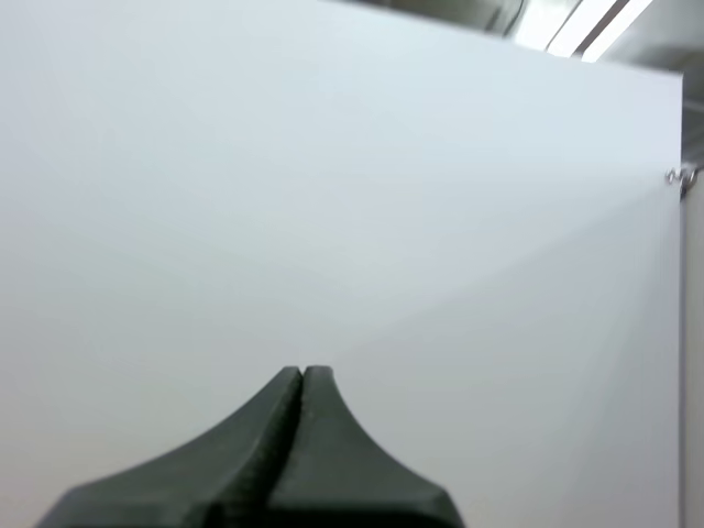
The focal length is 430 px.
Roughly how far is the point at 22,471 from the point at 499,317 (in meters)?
0.548

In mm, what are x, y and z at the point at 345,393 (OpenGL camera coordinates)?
(-10, -141, -480)

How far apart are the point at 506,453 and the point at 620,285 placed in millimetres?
256

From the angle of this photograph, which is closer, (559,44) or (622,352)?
(622,352)

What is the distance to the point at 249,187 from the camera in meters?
0.523

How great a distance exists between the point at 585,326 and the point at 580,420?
0.112m

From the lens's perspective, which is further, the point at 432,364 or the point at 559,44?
the point at 559,44

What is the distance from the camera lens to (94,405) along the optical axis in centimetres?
46.0

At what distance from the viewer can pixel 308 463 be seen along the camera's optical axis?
0.205 ft

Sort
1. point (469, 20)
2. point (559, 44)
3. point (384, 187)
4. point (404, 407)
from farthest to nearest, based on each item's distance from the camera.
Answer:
point (469, 20)
point (559, 44)
point (384, 187)
point (404, 407)

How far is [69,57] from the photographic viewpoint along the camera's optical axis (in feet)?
1.759

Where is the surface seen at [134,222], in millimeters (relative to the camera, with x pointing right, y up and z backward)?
(-261, 54, -503)

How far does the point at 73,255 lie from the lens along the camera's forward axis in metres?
0.489

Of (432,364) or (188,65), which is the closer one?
(432,364)

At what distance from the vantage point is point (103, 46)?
0.543 m

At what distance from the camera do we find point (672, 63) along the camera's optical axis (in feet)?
5.232

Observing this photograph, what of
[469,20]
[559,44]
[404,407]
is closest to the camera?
[404,407]

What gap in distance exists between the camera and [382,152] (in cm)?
54.4

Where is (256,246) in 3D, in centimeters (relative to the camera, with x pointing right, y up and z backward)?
(-11.7, 2.6, -50.9)

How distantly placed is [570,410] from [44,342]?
23.76 inches

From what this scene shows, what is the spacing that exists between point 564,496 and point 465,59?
0.558 meters

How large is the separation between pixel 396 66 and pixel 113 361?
19.92 inches

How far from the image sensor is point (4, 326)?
469 mm
